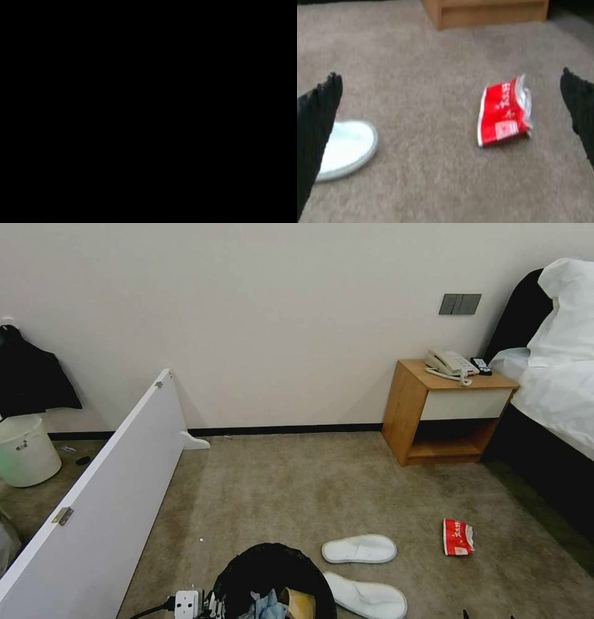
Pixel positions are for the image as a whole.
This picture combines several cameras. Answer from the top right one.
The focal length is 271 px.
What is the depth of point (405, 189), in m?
0.406
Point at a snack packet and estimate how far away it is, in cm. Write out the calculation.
Pixel: (503, 111)
Endpoints: (478, 116), (531, 103)
Apparent size = √((531 − 478)² + (116 − 103)²) = 55 px
Physical size ≈ 10.9 cm
Distance = focal length × physical size / apparent size = 271 × 10.9 / 55 = 53.7 cm
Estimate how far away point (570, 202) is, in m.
0.388
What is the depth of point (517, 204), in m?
0.387
